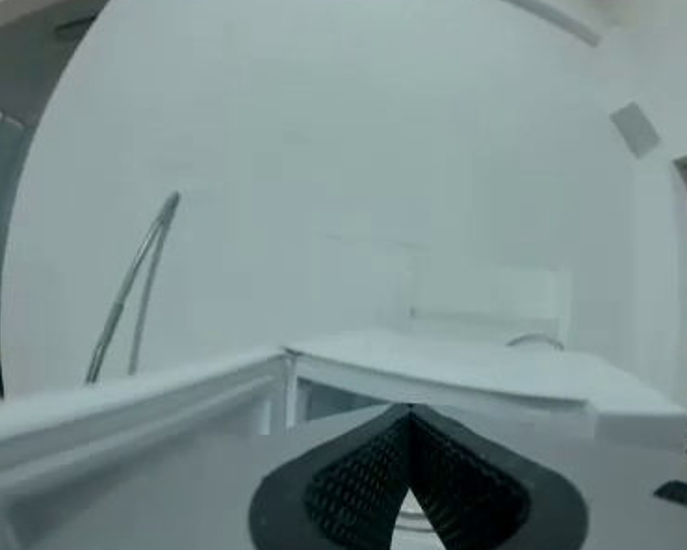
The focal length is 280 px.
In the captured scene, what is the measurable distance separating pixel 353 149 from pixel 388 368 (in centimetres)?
62.3

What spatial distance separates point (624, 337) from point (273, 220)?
1274 mm

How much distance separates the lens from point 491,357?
36.2 cm

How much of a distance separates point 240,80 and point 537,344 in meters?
1.024

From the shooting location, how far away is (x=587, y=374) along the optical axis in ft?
0.830

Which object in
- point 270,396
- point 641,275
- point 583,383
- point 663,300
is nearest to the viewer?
point 583,383

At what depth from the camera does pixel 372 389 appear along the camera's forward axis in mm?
287

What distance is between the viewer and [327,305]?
69.9cm

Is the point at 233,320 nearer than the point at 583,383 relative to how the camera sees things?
No

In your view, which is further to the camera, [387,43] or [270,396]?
[387,43]

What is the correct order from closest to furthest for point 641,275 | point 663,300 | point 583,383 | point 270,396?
1. point 583,383
2. point 270,396
3. point 663,300
4. point 641,275

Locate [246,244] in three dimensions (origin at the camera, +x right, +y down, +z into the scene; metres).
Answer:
(-0.246, -0.076, 0.706)

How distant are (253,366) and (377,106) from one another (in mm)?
759

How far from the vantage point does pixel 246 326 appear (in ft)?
2.276

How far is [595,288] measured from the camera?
2.356ft

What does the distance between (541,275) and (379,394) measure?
414 millimetres

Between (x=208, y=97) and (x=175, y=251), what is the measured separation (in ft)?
1.483

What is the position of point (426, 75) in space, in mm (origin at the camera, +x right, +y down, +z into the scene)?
(238, -641, 747)

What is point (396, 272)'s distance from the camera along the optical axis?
707mm

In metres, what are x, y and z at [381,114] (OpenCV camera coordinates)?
(0.095, -0.464, 0.734)

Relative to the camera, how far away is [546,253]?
72.0 cm

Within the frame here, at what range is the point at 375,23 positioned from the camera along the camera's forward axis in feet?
2.481
